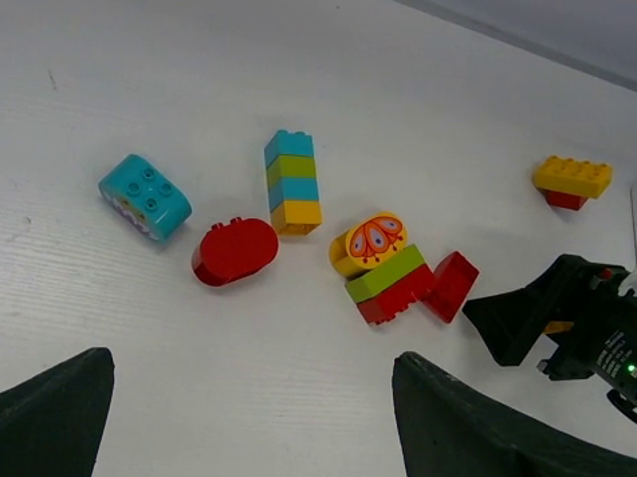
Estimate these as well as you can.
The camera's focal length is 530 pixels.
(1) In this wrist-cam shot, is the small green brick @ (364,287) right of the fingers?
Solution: Yes.
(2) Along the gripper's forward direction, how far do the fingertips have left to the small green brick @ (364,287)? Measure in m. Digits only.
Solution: 0.199
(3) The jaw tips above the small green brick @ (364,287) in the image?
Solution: No.
